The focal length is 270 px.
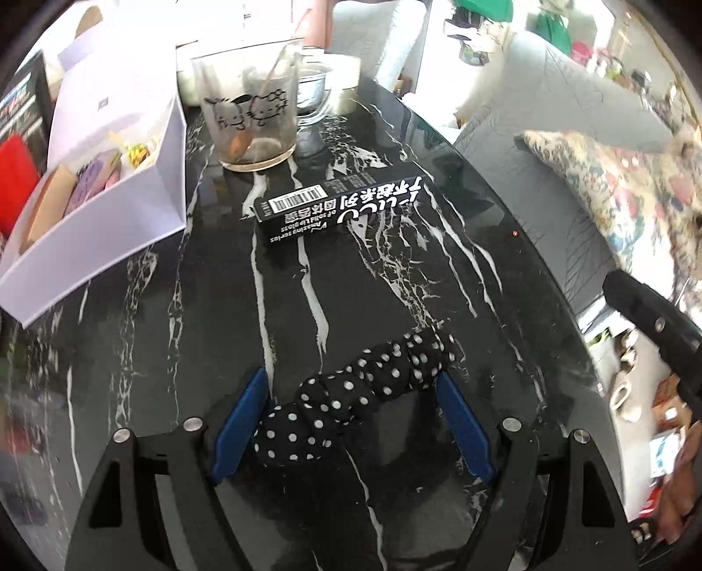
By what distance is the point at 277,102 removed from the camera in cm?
14.9

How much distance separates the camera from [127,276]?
0.465ft

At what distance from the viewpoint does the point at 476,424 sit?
0.07m

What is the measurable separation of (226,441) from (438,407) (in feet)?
0.31

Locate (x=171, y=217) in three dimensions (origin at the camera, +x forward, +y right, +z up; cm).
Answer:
(15.2, -12.4, 5.6)

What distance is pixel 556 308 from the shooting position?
15.3cm

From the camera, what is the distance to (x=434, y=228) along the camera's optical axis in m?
0.18

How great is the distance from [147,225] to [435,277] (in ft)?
0.65

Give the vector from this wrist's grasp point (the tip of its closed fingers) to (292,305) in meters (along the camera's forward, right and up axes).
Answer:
(0.010, -0.030, 0.031)

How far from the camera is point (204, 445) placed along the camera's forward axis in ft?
0.21

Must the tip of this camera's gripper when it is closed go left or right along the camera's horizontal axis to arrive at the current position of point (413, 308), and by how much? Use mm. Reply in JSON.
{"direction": "right", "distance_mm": 35}

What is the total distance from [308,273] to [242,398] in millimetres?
82

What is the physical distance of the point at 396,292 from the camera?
0.15 m

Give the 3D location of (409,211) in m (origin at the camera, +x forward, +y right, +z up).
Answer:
(0.183, 0.043, 0.062)

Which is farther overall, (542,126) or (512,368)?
(542,126)

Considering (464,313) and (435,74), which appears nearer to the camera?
(464,313)

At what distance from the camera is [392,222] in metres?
0.18

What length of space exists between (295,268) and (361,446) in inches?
4.00

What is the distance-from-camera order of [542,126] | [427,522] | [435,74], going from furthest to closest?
[435,74] > [542,126] > [427,522]

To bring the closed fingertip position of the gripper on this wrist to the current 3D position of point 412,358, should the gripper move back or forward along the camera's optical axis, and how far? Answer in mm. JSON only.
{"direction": "back", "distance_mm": 22}

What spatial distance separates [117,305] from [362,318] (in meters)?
0.16

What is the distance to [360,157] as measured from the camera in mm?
216

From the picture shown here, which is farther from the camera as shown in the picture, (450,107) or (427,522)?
(450,107)

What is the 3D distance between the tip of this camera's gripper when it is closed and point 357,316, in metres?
0.03

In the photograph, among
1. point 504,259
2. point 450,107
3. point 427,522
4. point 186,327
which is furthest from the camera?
point 450,107

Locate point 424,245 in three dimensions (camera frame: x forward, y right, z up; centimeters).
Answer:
(16.8, 4.9, 3.4)
